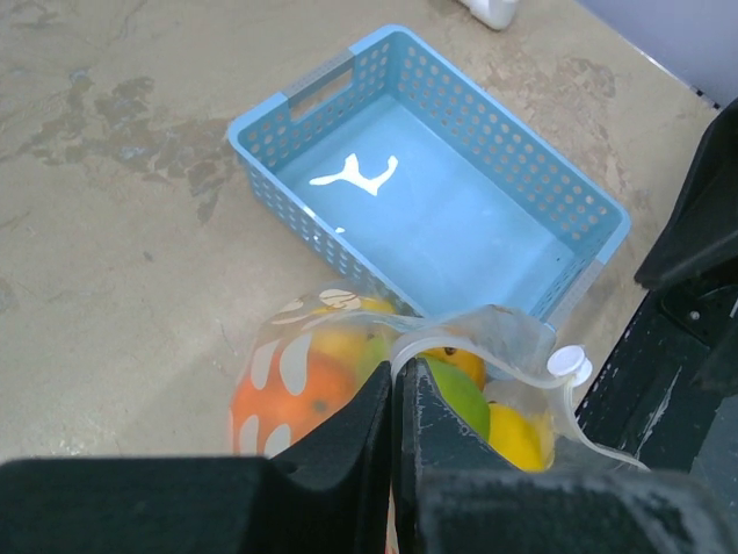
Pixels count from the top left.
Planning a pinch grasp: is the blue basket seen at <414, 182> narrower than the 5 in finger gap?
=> No.
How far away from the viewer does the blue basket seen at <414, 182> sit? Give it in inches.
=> About 19.9 in.
